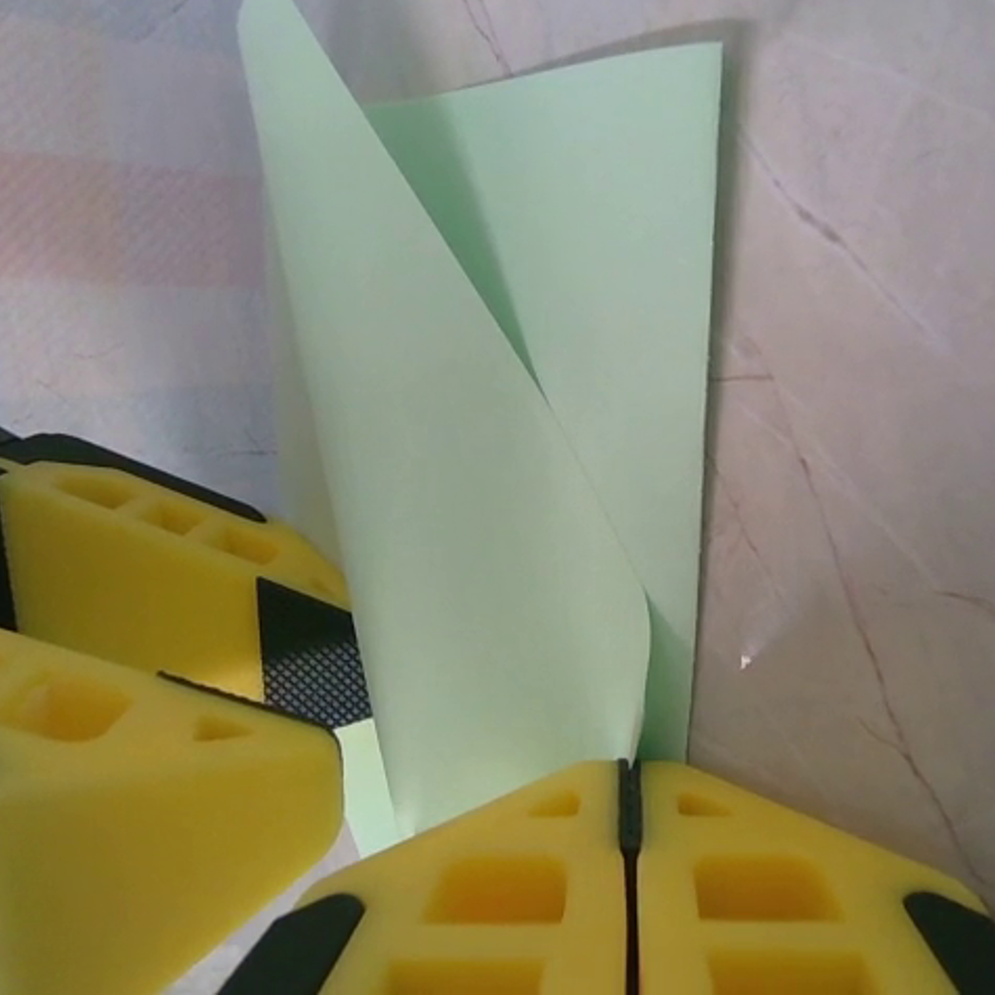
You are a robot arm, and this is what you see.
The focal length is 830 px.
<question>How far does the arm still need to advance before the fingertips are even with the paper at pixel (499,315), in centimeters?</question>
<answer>About 2.9cm.</answer>
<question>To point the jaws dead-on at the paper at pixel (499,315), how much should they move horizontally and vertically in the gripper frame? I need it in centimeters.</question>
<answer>It's 1.6cm left and 4.9cm up.</answer>
